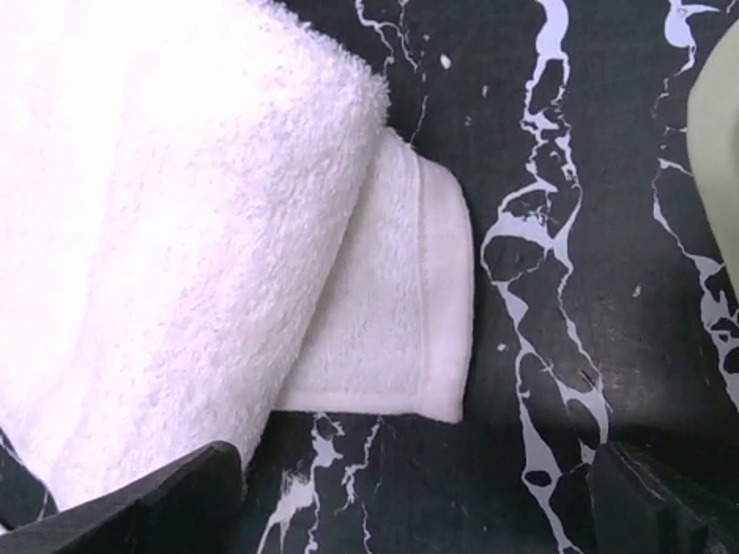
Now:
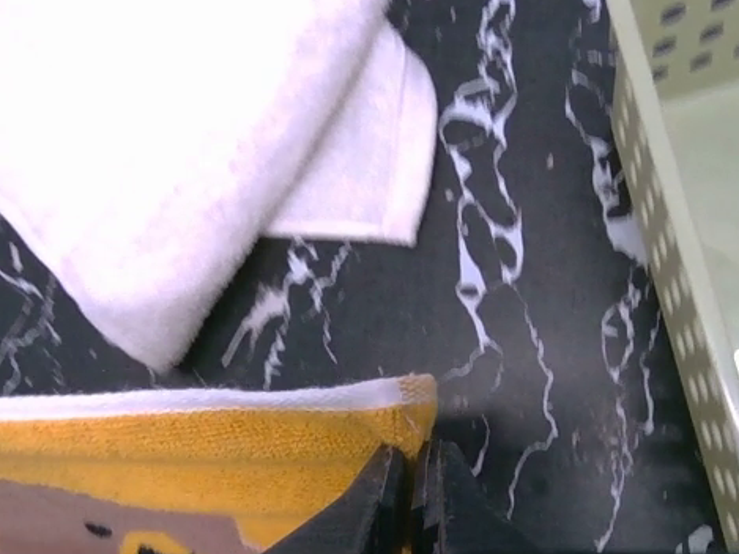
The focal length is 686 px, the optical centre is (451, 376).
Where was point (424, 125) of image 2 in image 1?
[457, 263]
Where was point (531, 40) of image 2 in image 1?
[597, 115]
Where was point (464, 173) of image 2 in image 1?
[518, 315]
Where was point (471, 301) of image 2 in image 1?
[543, 490]
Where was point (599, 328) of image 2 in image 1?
hidden
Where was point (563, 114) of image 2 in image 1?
[650, 217]
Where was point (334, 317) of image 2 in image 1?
[372, 510]
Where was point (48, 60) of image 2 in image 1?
[5, 235]
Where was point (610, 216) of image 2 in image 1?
[730, 369]
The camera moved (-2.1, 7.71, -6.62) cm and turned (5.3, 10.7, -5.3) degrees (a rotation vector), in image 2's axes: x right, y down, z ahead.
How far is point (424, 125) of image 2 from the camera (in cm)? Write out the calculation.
In image 1: (457, 263)
Lens distortion: small
With the camera's turn undone = (457, 263) rotated by (-5.3, -10.7, 5.3) degrees = (336, 321)
Disparity in y = 321 − 125 = 196 px
Pixels from centre = 321 − 376 = -55 px
Depth = (focal length × move down − pixels from centre × move ahead) ÷ disparity = (686 × 7.71 − (-55) × (-6.62)) ÷ 196 = (5289.06 − 364.1) ÷ 196 = 4924.96 ÷ 196 = 25.1 cm
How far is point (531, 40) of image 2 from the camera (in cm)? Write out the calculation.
In image 1: (597, 115)
Lens distortion: small
With the camera's turn undone = (597, 115) rotated by (-5.3, -10.7, 5.3) degrees = (484, 199)
Disparity in y = 199 − 40 = 159 px
Pixels from centre = 199 − 376 = -177 px
Depth = (focal length × move down − pixels from centre × move ahead) ÷ disparity = (686 × 7.71 − (-177) × (-6.62)) ÷ 159 = (5289.06 − 1171.74) ÷ 159 = 4117.32 ÷ 159 = 25.9 cm
